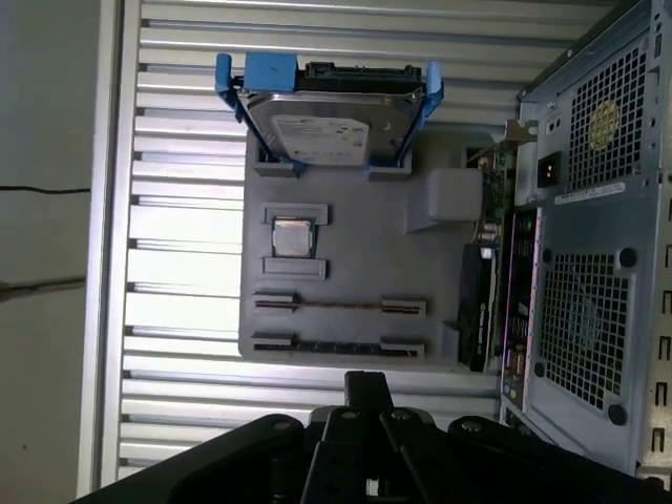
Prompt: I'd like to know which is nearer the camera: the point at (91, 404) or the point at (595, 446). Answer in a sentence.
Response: Comparing the point at (91, 404) and the point at (595, 446), the smaller distance from the camera belongs to the point at (595, 446).

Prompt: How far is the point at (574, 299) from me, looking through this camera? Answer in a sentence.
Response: From where the picture was taken, the point at (574, 299) is about 261 millimeters away.

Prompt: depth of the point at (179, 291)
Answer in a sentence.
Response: Measured from the camera, the point at (179, 291) is 371 millimeters away.

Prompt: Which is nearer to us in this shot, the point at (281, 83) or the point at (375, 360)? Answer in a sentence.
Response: Measured from the camera, the closer of the point at (281, 83) and the point at (375, 360) is the point at (281, 83).

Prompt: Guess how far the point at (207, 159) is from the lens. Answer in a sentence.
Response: Along the camera's viewing axis, the point at (207, 159) is 370 millimeters out.

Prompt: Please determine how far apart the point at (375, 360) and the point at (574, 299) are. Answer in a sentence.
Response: The real-world distance between the point at (375, 360) and the point at (574, 299) is approximately 167 millimeters.

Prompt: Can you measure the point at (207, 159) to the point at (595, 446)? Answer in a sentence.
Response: The point at (207, 159) and the point at (595, 446) sit about 354 millimeters from each other.

